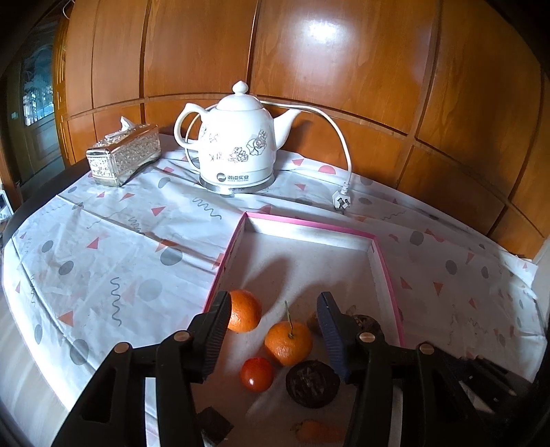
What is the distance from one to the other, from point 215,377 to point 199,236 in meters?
0.187

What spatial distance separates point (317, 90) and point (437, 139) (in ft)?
0.967

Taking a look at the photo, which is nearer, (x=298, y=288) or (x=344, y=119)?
(x=298, y=288)

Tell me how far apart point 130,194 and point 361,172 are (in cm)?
51.4

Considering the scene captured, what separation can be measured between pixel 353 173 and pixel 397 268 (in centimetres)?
23.9

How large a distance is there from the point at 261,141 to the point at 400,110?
31.4 centimetres

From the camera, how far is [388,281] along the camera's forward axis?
22.1 cm

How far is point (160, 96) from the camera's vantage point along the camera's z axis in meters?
0.459

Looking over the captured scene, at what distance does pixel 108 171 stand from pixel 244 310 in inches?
16.94

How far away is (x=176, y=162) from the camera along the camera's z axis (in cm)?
44.8

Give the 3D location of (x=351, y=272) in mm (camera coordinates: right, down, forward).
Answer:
(101, 42, 259)

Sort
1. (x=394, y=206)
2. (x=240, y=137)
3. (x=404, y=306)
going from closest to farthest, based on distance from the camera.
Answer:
(x=404, y=306) → (x=240, y=137) → (x=394, y=206)

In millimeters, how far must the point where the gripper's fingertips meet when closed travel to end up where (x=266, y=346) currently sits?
64

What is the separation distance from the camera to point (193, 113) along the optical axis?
47.0cm

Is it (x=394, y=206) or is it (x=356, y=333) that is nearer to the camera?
(x=356, y=333)

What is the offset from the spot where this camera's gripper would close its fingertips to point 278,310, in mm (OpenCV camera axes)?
(6, 38, 79)

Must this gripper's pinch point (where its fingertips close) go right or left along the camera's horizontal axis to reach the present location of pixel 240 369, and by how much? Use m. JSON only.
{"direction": "left", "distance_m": 0.028}

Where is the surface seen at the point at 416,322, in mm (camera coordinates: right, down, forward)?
(185, 107, 211)

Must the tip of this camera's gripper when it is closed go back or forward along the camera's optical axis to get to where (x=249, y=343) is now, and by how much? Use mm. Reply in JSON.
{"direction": "forward", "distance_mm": 48}

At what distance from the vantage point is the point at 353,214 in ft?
1.200

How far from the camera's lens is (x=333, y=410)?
0.135 m

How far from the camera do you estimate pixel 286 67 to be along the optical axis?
13.63 inches

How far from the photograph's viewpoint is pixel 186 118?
47.7 centimetres

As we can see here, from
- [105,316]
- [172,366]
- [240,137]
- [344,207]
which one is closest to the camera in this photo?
[172,366]

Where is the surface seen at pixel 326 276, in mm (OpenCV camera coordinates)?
(65, 45, 250)

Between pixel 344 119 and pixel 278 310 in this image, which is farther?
pixel 344 119

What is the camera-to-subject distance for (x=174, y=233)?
0.277m
